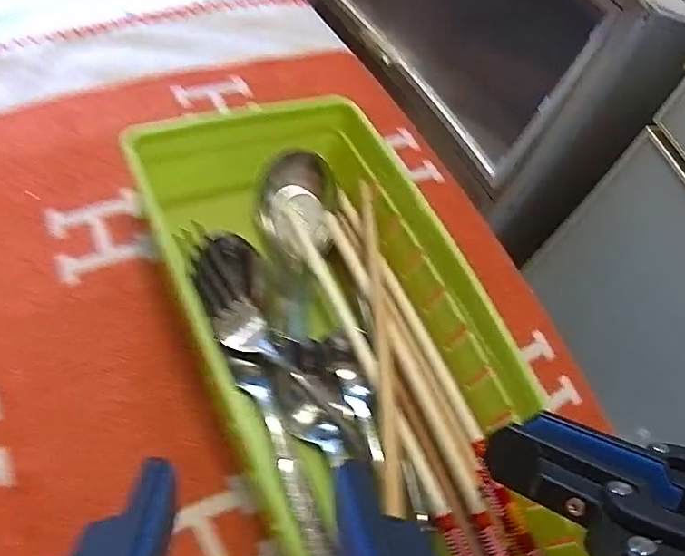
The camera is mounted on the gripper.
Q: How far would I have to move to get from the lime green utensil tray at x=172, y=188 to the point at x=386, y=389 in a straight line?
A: ~137mm
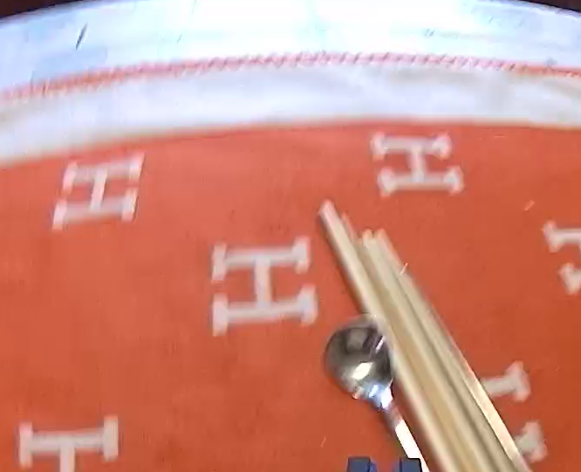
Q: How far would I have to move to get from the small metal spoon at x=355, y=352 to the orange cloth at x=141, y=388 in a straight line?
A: ~90mm
